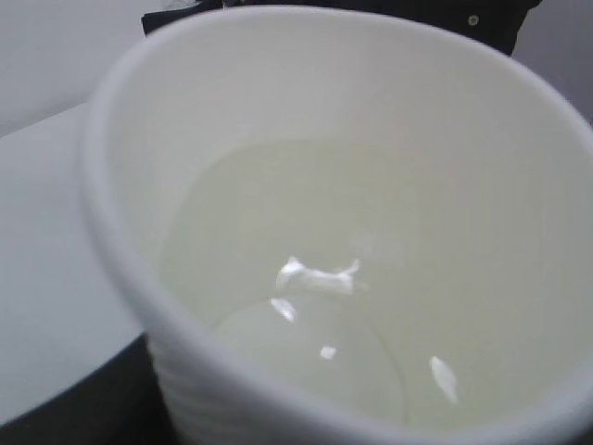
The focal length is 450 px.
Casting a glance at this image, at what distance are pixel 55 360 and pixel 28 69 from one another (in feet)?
1.022

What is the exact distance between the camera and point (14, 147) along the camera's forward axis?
1.326 feet

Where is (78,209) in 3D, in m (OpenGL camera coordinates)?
(-0.163, -0.002, -0.342)

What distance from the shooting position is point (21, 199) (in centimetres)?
34.6

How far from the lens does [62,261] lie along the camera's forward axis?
0.298m

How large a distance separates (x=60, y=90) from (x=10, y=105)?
5.3 cm

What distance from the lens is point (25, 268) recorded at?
290 millimetres

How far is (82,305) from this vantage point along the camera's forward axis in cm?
27.1

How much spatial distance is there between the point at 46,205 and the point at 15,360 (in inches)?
5.45

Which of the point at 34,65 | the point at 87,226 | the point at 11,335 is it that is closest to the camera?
the point at 11,335

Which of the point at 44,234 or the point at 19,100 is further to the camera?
the point at 19,100

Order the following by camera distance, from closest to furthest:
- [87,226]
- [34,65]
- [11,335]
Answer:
[11,335]
[87,226]
[34,65]

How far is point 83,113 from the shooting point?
1.542 feet

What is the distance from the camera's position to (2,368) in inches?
9.19

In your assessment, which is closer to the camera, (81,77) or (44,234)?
(44,234)

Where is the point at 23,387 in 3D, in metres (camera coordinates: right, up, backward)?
(-0.134, -0.088, -0.226)

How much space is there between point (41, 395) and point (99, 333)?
1.62 inches

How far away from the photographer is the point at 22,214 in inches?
13.10

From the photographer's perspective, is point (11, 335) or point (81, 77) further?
point (81, 77)

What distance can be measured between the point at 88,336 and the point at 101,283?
4.1 centimetres

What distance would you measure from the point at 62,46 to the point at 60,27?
0.062 feet

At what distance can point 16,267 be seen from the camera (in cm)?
29.0

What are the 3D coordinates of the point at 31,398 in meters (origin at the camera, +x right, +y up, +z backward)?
(-0.128, -0.092, -0.222)
